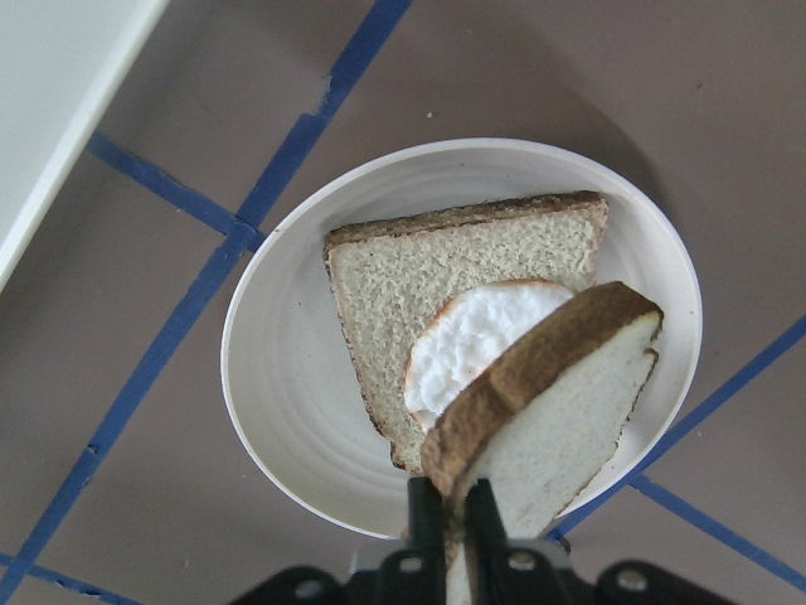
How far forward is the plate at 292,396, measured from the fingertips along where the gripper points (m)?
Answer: Around 0.10 m
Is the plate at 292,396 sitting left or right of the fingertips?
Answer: Left
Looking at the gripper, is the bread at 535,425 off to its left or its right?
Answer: Right
